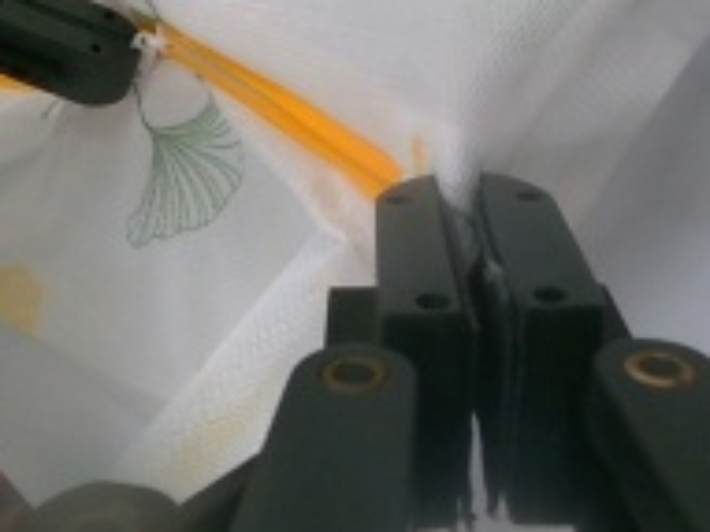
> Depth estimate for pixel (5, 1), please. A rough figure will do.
21 centimeters
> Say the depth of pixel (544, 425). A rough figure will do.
8 centimeters
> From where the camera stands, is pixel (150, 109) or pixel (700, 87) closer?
Pixel (700, 87)
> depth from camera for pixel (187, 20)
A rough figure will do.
19 centimeters
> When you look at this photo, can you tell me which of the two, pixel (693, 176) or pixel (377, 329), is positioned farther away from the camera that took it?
Pixel (693, 176)
